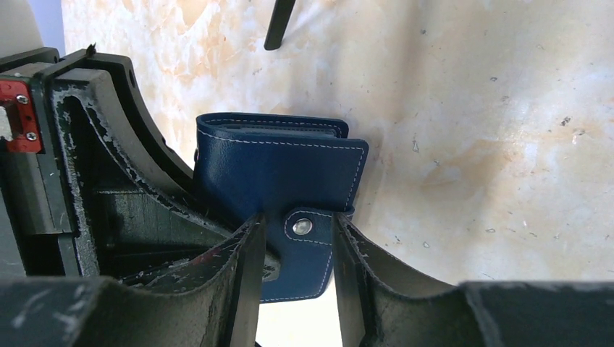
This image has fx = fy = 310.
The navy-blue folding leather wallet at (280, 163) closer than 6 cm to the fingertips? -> Yes
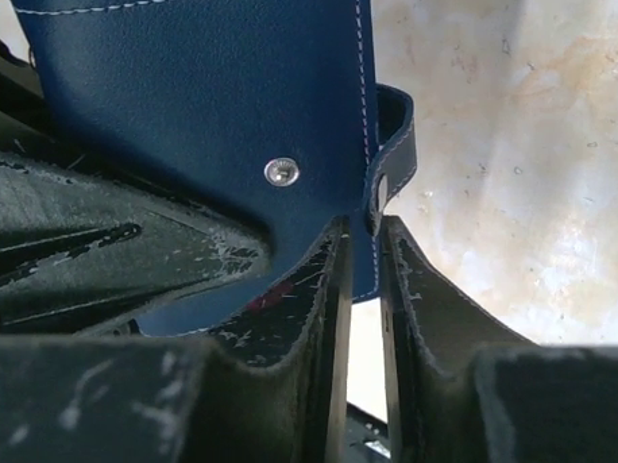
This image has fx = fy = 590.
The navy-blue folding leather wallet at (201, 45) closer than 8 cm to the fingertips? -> Yes
